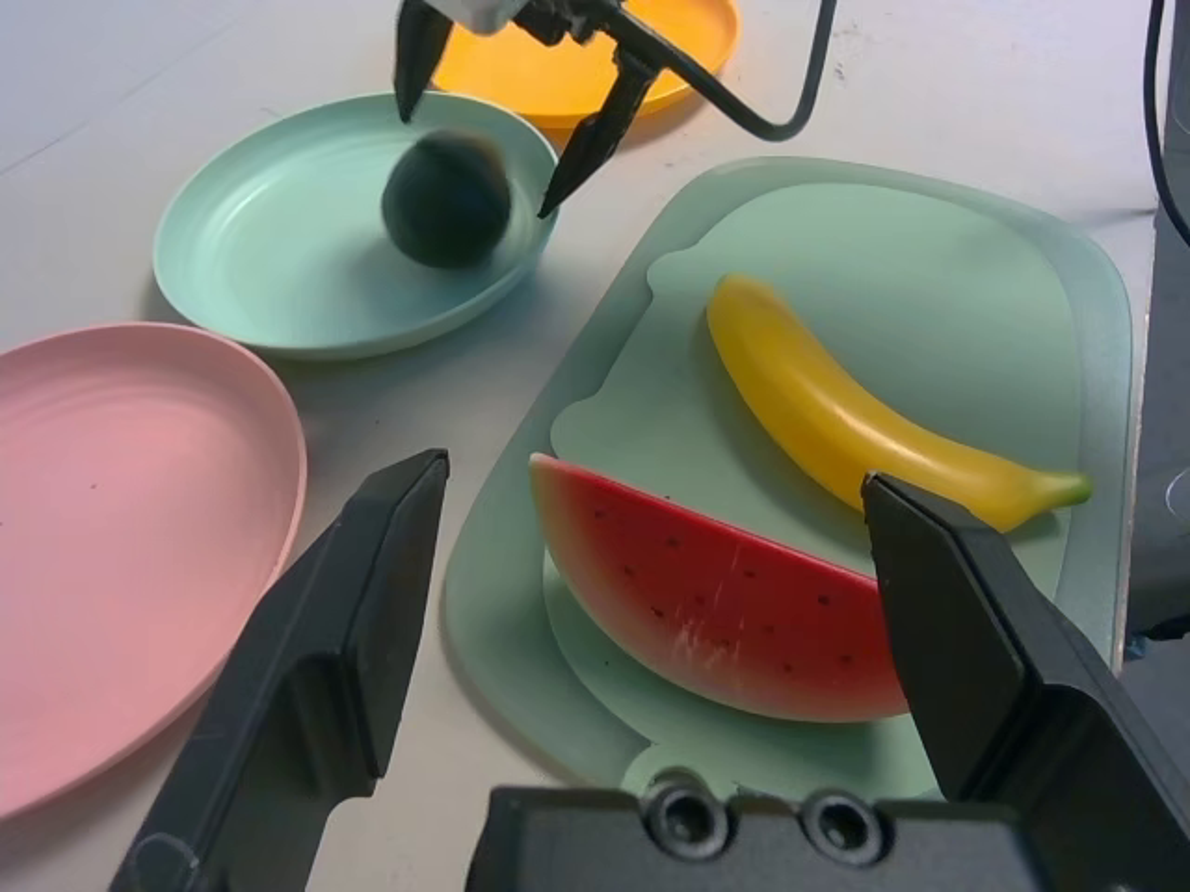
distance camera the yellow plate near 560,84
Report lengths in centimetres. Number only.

43.1

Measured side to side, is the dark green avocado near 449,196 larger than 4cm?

yep

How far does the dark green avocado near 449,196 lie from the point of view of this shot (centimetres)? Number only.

30.8

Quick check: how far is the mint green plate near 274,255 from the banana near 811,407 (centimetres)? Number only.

26.0

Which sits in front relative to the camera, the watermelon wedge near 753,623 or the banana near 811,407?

watermelon wedge

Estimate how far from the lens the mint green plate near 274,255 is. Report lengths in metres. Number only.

0.348

